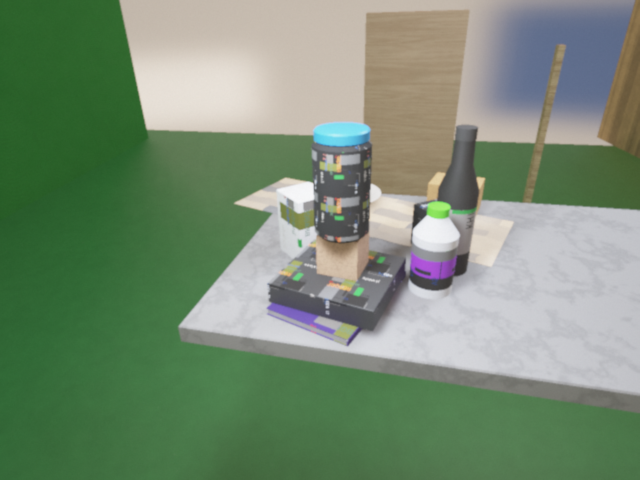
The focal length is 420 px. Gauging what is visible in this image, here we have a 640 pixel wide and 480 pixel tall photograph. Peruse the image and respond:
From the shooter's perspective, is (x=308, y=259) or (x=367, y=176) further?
(x=308, y=259)

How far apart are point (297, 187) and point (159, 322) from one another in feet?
5.320

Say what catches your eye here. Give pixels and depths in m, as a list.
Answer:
- box (342,258): 0.580 m
- bottle (462,192): 0.610 m

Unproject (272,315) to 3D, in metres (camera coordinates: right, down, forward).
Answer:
(-0.067, 0.107, 0.594)

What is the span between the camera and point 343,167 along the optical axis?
0.503 meters

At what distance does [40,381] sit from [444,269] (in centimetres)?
184.2

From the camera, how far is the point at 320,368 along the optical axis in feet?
5.811

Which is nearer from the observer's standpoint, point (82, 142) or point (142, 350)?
point (142, 350)

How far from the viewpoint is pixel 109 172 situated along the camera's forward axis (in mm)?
4233

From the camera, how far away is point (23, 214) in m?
3.323

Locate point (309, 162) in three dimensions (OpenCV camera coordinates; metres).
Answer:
(-0.109, -0.807, 4.375)

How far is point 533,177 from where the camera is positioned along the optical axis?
116.91 inches

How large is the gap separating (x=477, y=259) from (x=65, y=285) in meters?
2.406

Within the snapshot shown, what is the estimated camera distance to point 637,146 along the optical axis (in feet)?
14.020

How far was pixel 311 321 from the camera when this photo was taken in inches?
22.20

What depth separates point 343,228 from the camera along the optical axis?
541 mm

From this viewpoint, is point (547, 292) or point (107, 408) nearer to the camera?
point (547, 292)

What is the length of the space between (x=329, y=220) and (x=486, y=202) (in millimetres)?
543
